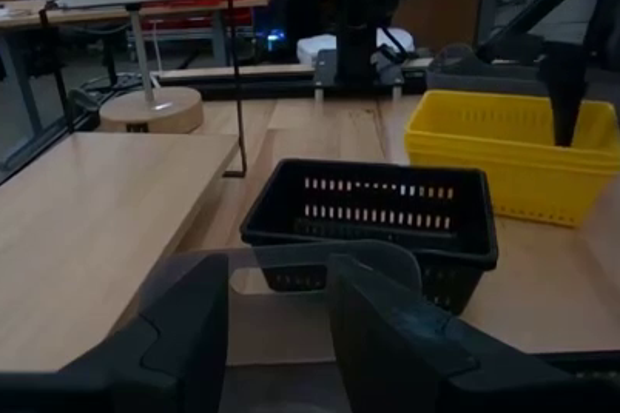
(1) Quick sanity check: is the yellow basket @ (540, 187) closer than 0.2 meters to the end effector tips?
[A] No [B] Yes
Solution: A
(2) Tell me whether the jaws would still fall short of the black basket @ (327, 199) once pushed 0.2 meters along their axis.
[A] No [B] Yes
Solution: B
(3) Does the end effector need a leftward or rightward shift to align with the black basket @ (327, 199)?
[A] right [B] left
Solution: A
